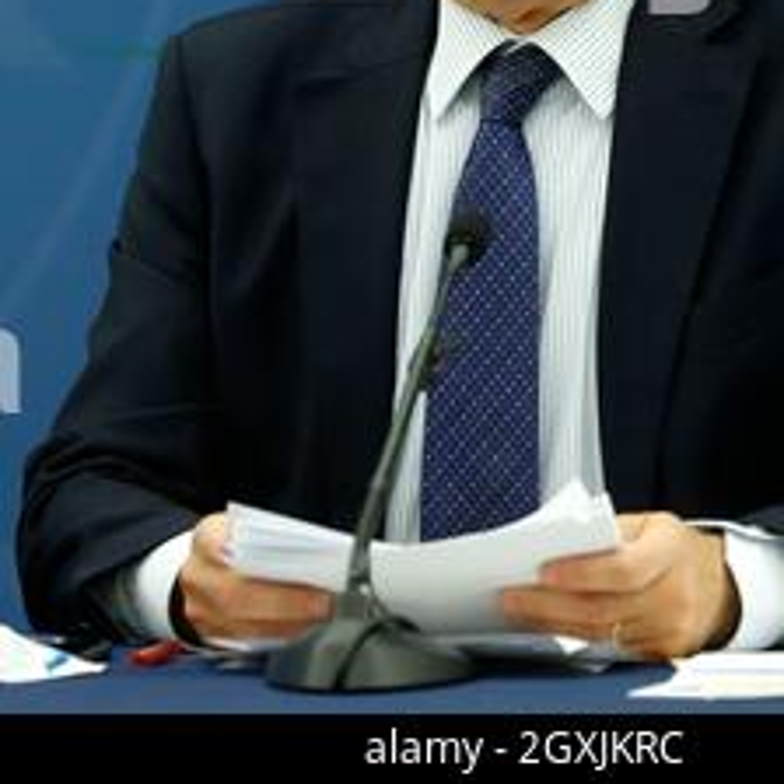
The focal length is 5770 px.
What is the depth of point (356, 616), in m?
4.13
